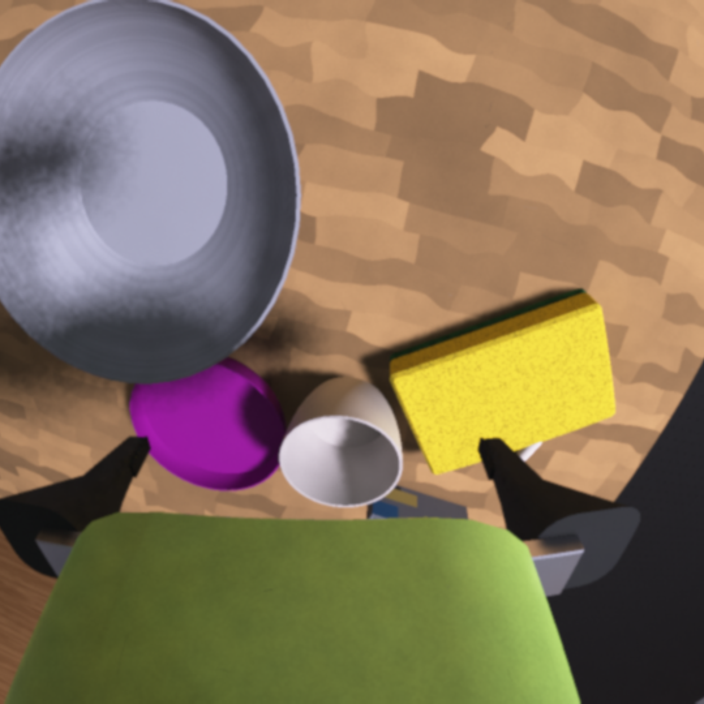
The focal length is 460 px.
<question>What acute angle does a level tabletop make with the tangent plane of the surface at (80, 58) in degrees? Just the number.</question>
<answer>47</answer>
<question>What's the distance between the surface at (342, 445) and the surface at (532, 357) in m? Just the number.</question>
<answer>0.123</answer>
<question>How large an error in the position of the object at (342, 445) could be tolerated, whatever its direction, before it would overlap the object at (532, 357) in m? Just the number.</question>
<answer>0.006</answer>
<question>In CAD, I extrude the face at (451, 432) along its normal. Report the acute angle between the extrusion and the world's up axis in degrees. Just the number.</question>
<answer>0</answer>
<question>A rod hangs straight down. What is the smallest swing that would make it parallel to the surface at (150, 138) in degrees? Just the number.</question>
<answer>90</answer>
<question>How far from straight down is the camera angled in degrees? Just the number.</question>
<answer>28</answer>
